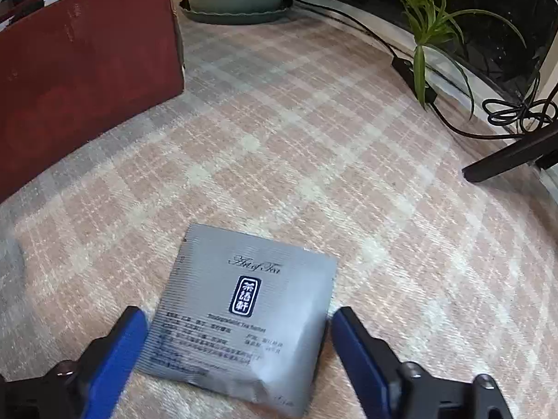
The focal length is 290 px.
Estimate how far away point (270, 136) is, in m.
0.173
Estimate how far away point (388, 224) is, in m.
0.143
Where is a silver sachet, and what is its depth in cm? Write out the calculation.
Pixel: (246, 307)
Edge pixels: (163, 292), (322, 339)
Apparent size = √((322 − 163)² + (339 − 292)²) = 166 px
Physical size ≈ 7.3 cm
Distance from the camera = focal length × physical size / apparent size = 290 × 7.3 / 166 = 12.8 cm
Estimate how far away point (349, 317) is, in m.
0.099
